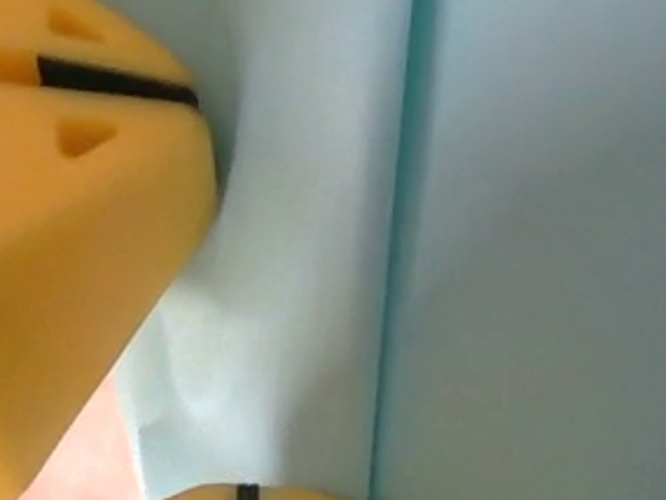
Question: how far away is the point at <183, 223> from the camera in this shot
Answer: It's roughly 3.6 in from the lens.

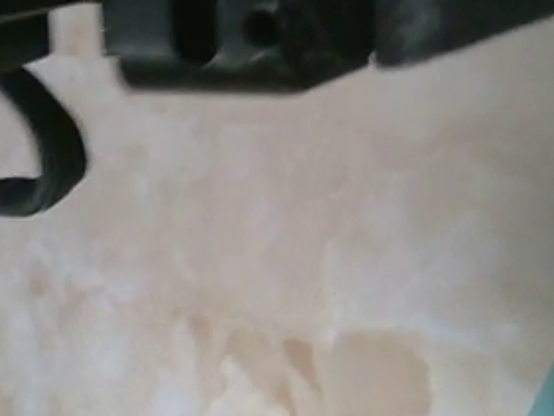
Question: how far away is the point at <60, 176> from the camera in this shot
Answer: It's roughly 3.6 in from the lens.

